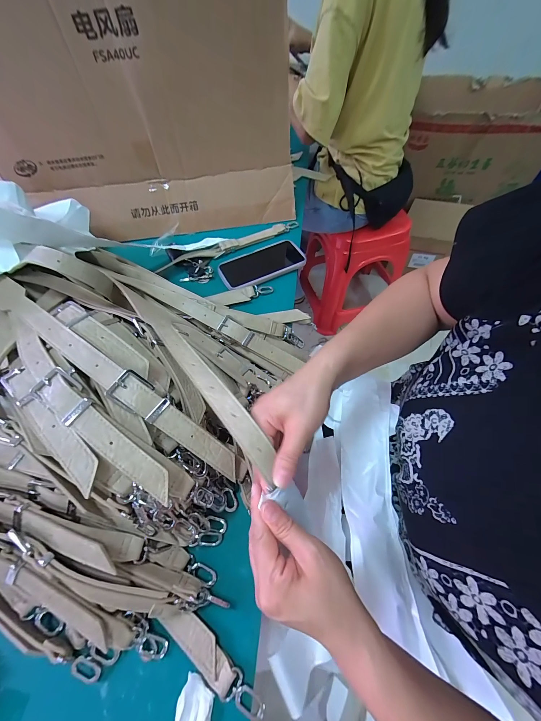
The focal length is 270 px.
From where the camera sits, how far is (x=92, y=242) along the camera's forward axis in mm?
444

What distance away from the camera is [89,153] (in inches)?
21.08

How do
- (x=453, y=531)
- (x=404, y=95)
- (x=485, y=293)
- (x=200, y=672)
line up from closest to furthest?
(x=453, y=531), (x=485, y=293), (x=200, y=672), (x=404, y=95)

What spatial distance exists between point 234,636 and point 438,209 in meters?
1.533

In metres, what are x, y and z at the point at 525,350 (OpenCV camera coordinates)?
(0.170, -0.007, 0.177)

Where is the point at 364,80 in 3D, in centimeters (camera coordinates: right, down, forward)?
(20.0, -59.9, 56.9)

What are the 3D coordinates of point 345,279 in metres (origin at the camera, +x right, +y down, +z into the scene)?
(0.317, -0.341, 1.124)

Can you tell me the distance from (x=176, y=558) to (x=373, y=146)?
3.279ft

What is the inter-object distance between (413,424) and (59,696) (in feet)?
1.426

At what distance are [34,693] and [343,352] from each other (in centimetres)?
45.5

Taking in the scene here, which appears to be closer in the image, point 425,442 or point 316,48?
point 425,442

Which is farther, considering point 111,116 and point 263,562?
point 111,116

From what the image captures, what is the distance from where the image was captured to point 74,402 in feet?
0.777

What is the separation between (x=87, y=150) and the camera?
0.532 m

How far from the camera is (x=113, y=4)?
1.375 ft

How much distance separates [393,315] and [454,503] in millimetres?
192

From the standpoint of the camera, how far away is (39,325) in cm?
29.3

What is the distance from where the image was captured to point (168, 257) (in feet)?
1.903

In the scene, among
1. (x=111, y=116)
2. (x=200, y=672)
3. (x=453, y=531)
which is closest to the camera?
(x=453, y=531)

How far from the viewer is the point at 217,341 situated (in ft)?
1.373

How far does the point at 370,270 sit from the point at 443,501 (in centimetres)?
154.5

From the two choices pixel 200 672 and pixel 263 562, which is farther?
pixel 200 672

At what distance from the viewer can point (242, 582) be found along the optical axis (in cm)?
29.8
